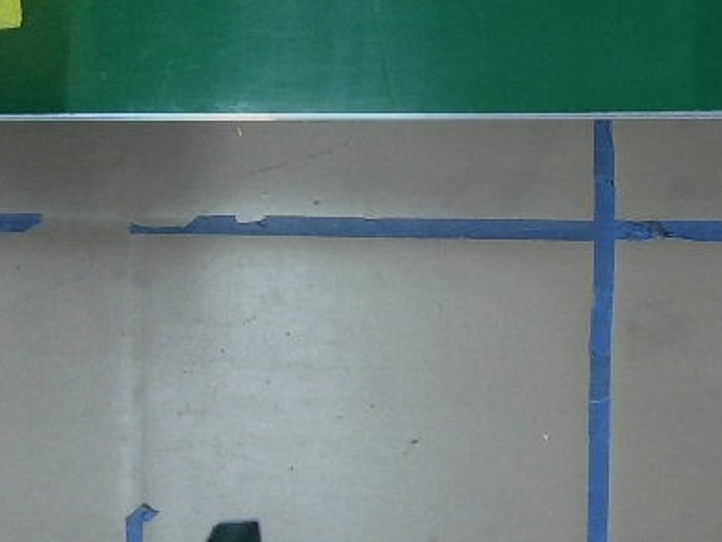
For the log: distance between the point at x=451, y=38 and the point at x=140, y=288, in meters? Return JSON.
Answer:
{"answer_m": 0.229}
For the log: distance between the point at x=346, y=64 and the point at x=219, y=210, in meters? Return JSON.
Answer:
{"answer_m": 0.135}
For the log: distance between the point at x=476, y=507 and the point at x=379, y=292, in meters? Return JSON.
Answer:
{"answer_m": 0.122}
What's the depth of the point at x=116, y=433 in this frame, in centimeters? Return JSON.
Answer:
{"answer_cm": 49.2}
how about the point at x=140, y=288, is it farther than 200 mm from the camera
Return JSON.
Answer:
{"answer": true}
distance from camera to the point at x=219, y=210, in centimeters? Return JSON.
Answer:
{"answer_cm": 46.6}
